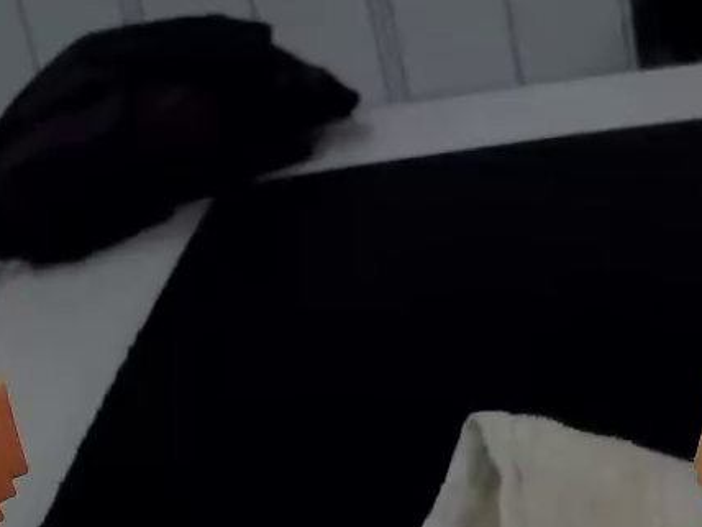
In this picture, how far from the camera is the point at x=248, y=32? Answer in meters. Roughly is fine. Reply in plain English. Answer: The point at x=248, y=32 sits about 1.00 m away.
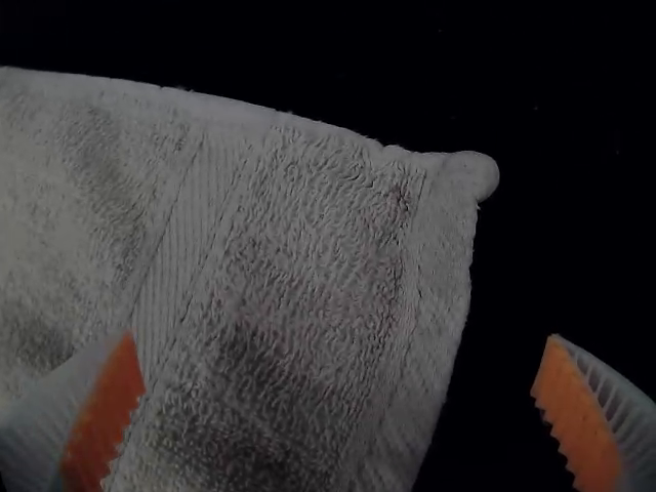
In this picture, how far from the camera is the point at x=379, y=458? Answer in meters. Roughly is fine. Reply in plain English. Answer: The point at x=379, y=458 sits about 0.11 m away.
